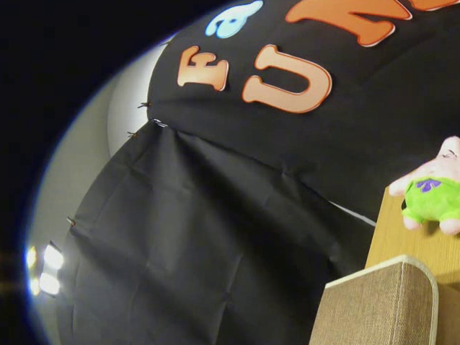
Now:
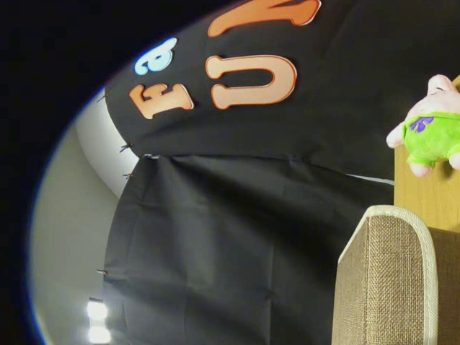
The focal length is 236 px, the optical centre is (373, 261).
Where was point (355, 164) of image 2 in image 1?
[339, 194]
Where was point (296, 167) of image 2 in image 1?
[287, 181]
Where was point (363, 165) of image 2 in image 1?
[346, 197]
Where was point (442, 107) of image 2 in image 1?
[451, 175]
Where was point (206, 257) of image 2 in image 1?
[174, 243]
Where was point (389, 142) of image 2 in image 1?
[391, 190]
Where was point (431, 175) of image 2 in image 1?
[418, 230]
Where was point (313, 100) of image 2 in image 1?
[328, 122]
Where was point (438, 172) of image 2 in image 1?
[424, 229]
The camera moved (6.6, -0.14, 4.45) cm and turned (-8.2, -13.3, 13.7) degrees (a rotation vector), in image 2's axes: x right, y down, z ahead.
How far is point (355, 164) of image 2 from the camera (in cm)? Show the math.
Same point in image 1: (339, 194)
Lens distortion: too large to triangulate
Depth: about 91.1 cm
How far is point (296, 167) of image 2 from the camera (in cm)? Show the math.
Same point in image 1: (287, 181)
Lens distortion: too large to triangulate
Depth: about 86.7 cm
